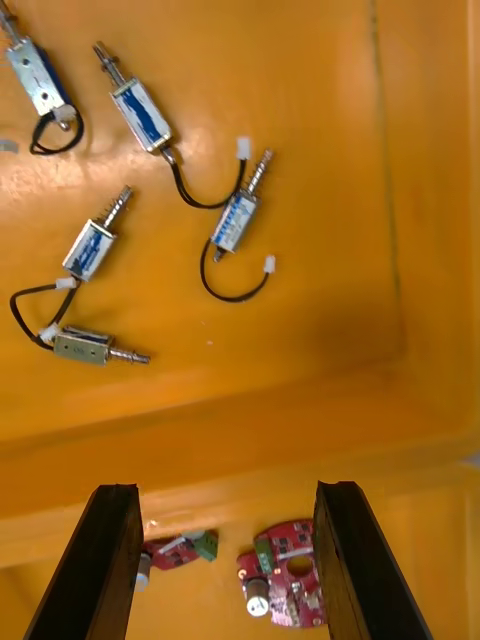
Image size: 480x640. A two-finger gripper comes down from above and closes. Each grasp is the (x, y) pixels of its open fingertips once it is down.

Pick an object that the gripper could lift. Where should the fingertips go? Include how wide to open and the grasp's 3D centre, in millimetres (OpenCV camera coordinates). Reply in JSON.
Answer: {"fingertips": [[132, 166], [195, 123]], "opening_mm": 37, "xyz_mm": [-33, -81, 193]}

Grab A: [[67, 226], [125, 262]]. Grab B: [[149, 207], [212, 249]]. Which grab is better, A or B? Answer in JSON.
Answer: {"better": "A", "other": "misses"}

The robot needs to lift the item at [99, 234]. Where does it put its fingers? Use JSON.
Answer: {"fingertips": [[73, 209], [136, 252]]}

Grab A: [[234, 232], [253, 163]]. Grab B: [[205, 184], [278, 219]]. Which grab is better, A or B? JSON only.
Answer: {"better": "B", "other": "too_narrow"}

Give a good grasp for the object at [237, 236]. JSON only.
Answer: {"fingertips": [[212, 182], [274, 214]]}

